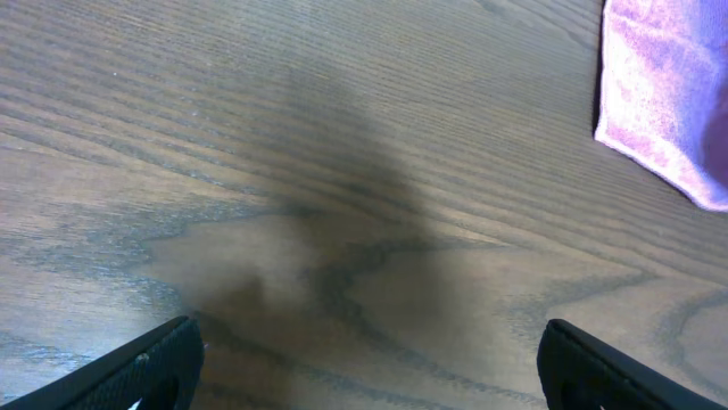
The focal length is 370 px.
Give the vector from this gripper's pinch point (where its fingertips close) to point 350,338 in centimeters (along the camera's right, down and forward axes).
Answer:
(-0.6, 2.5, 6.7)

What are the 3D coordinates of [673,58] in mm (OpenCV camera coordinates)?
(274, -131, 326)

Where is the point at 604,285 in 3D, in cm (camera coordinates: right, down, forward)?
(14.0, 4.7, 21.5)

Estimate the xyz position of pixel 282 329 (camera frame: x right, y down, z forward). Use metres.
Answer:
(-0.035, 0.052, 0.155)

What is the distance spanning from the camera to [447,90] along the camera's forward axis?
0.757ft

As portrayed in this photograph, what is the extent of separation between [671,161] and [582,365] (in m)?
0.278

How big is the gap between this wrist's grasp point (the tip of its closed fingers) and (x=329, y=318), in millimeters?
71

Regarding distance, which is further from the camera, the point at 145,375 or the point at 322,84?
the point at 322,84

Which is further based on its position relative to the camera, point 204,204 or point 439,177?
point 439,177

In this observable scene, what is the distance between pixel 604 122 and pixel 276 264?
0.826 feet

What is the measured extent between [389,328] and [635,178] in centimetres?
21.1

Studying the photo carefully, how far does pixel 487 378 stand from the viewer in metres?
0.175

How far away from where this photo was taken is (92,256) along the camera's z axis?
14.4 centimetres

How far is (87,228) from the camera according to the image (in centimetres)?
14.6

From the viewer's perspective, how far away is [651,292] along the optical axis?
22.4 cm

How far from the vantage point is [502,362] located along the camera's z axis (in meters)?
0.180

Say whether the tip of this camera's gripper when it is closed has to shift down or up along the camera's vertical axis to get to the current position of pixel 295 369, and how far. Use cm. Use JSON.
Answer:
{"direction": "down", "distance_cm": 3.4}

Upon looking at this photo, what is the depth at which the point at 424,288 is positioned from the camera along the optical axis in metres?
0.181

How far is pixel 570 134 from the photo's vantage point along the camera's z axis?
251 millimetres

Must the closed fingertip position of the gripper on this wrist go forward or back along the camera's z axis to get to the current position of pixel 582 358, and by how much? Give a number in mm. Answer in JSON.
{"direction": "back", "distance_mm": 18}

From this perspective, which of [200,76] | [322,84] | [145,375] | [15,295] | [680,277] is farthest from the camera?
[680,277]

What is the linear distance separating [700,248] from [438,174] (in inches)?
7.84

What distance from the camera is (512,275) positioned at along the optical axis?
0.199 meters

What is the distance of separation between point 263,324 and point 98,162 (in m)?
0.099

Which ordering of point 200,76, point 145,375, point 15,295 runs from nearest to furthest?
point 145,375
point 15,295
point 200,76

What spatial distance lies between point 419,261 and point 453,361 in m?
0.049

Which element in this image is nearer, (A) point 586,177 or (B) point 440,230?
(B) point 440,230
